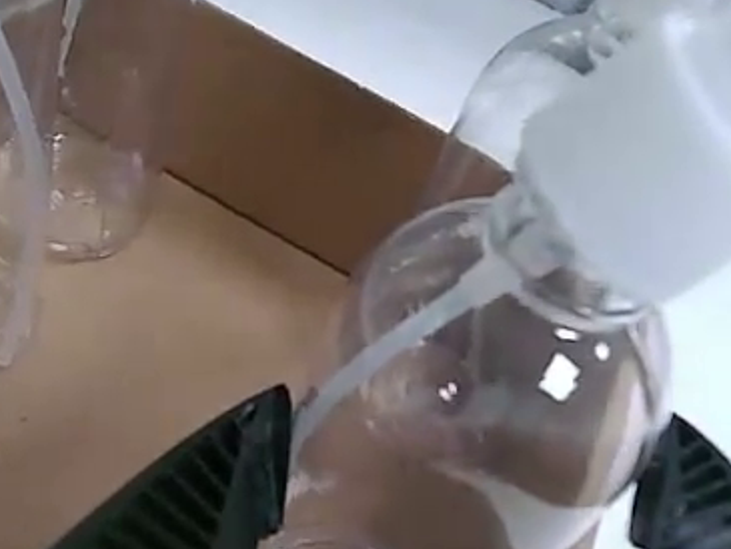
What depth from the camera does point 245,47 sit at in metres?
0.22

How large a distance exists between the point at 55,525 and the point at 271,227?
0.330ft

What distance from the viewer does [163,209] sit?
248mm

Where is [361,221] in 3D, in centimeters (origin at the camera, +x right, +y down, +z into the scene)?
(-0.1, -1.4, 23.5)

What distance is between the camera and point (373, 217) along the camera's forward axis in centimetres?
23.3

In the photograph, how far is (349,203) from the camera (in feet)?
0.77

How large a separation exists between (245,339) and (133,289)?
31 millimetres

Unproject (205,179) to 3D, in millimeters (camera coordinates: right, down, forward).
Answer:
(-44, -26, 251)

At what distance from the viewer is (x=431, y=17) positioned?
1.130 ft

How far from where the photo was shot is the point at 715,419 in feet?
0.83

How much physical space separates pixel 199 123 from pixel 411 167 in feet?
0.20

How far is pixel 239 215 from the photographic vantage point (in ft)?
0.83

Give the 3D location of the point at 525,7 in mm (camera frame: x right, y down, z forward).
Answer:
(66, -110, 378)

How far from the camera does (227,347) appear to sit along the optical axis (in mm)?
223

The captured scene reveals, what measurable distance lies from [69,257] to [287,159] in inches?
2.36

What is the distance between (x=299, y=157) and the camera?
0.23m

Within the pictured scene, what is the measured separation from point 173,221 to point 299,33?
0.10 metres

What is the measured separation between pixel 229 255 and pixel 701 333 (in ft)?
0.48
